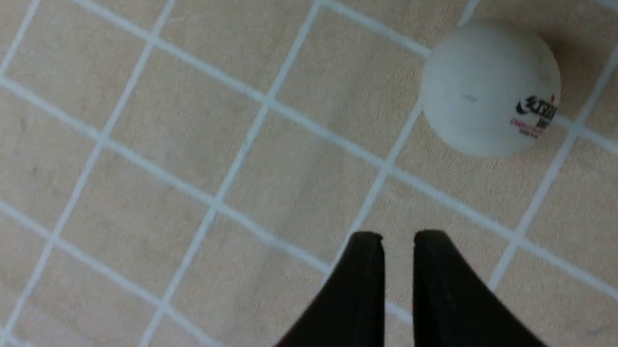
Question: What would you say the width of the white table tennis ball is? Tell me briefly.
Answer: From the image, the width of the white table tennis ball is estimated at 3.8cm.

